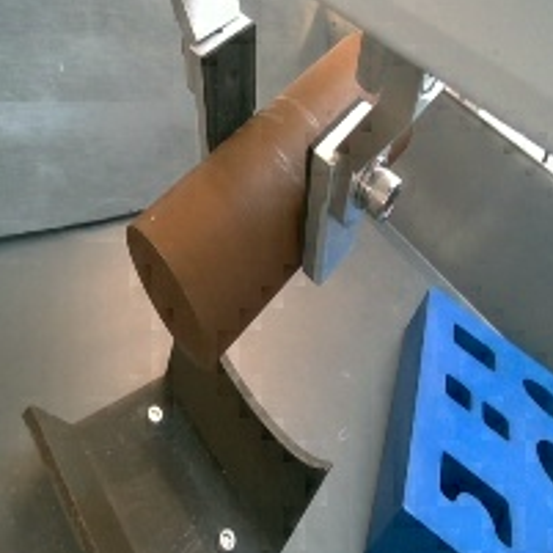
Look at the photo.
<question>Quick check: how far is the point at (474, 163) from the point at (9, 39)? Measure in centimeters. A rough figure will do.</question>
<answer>53</answer>
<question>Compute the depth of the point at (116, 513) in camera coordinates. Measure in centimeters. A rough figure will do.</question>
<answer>23</answer>
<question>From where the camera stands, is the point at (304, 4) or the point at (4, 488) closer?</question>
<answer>point at (4, 488)</answer>
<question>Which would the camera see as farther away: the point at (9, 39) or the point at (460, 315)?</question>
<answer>point at (460, 315)</answer>
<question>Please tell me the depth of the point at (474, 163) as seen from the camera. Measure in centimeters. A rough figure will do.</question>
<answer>57</answer>
